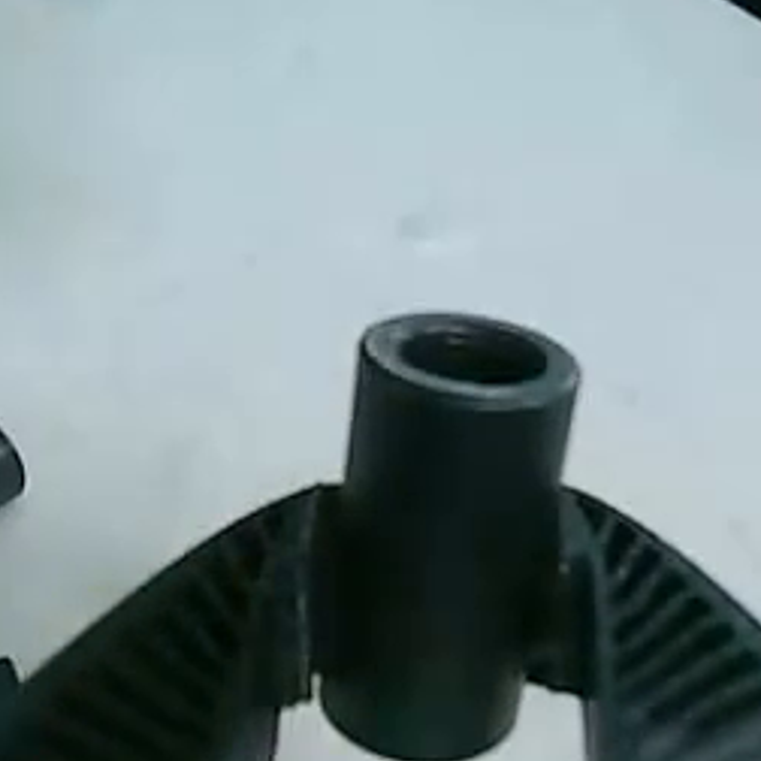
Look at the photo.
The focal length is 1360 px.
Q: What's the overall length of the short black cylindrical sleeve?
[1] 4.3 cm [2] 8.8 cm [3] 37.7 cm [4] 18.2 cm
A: 1
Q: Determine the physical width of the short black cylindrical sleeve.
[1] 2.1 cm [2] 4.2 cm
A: 1
